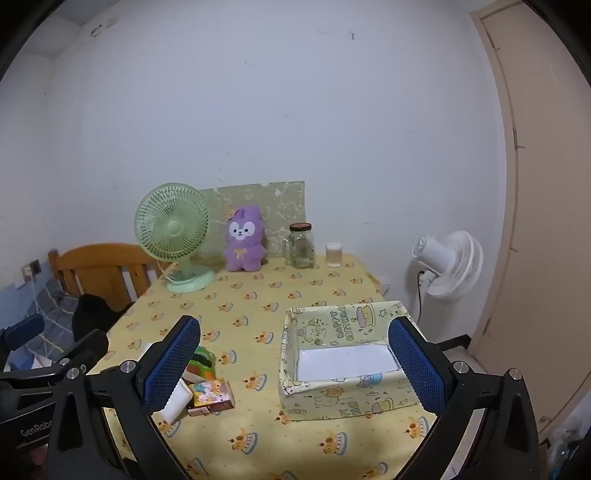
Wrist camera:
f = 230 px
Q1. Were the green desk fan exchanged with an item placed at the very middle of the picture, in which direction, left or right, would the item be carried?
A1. left

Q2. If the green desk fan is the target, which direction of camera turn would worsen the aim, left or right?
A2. right

